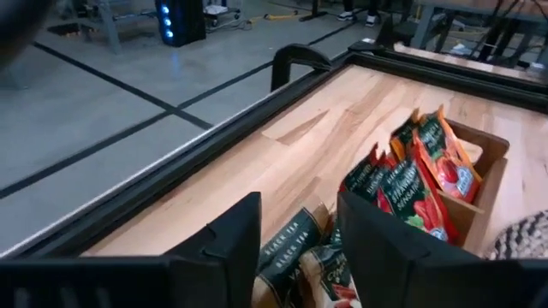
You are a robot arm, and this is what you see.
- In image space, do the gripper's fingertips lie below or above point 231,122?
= below
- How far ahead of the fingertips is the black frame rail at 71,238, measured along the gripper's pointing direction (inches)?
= 2.5
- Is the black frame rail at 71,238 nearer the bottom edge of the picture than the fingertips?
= yes
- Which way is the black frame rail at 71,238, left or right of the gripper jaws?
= left
